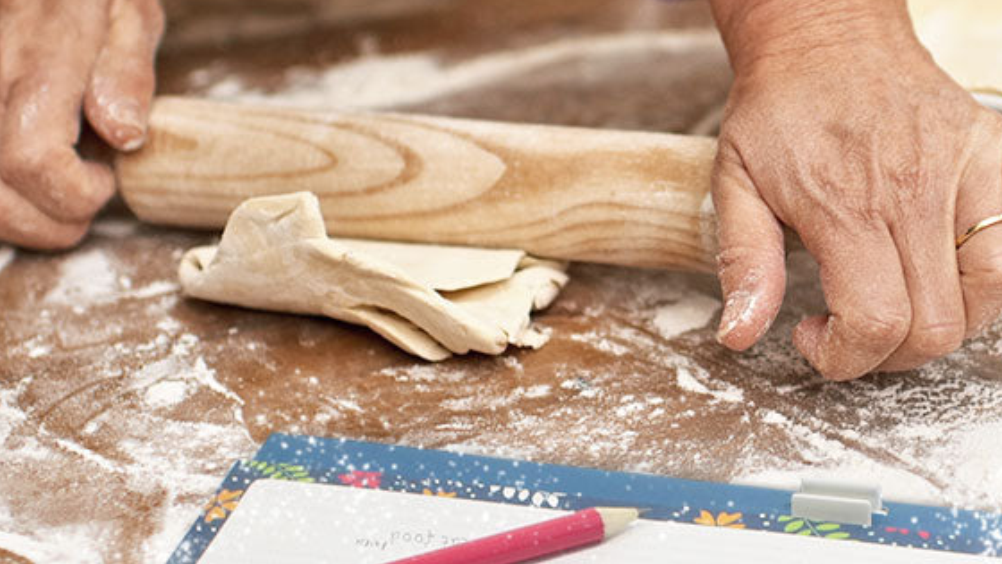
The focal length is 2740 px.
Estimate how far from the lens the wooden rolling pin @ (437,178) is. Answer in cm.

78.4 cm

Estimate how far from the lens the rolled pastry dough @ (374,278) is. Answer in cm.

74.7 cm

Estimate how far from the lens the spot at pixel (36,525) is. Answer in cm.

68.6 cm

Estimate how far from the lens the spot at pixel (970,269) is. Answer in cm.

71.7 cm

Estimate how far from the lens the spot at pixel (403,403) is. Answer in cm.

73.8 cm

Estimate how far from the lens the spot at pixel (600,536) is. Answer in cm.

67.0 cm

